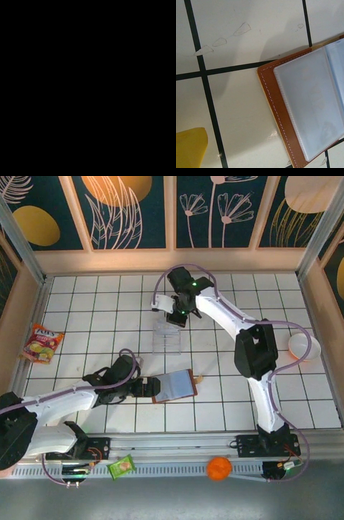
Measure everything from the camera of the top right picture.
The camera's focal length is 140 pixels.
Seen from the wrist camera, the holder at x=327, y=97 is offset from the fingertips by 52 mm to the right.
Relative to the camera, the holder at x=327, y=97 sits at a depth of 139 mm.
